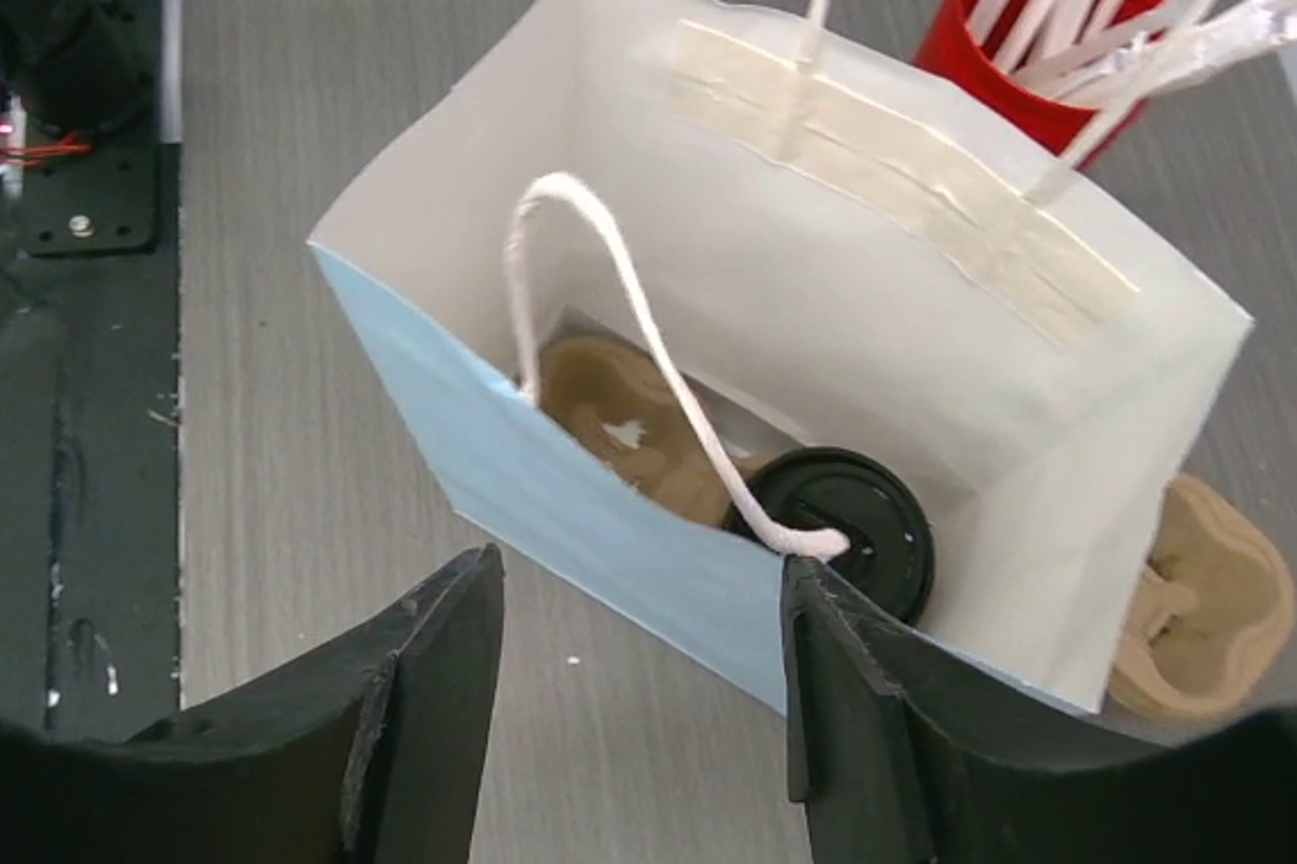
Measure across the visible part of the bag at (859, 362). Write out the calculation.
True span ~ 20.5 cm
Edges: (462, 81), (1143, 564)
Span in the image = sqrt((1143 - 462)**2 + (564 - 81)**2) = 835 px
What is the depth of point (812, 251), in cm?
31.8
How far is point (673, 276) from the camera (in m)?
0.377
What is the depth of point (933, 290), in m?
0.300
